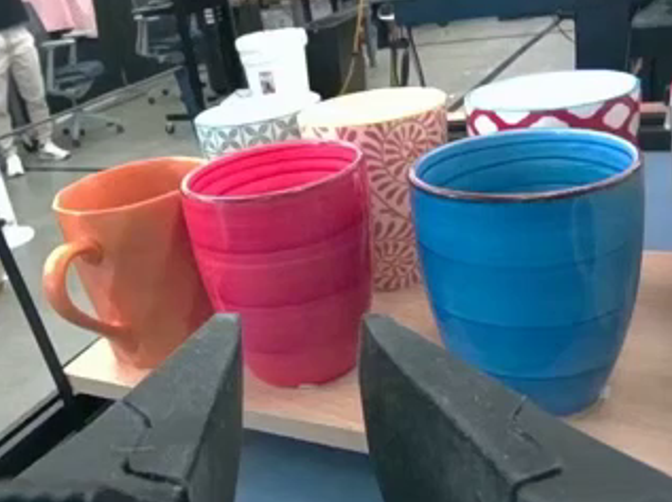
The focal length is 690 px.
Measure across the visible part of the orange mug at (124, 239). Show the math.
Real size: about 11.2 cm
Endpoints: (120, 166), (132, 363)
Size in pixels = sqrt((132 - 120)^2 + (363 - 166)^2) = 197 px
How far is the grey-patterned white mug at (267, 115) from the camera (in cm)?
43.9
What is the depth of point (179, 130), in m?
4.58
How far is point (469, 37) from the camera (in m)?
3.97
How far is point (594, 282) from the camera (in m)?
0.24
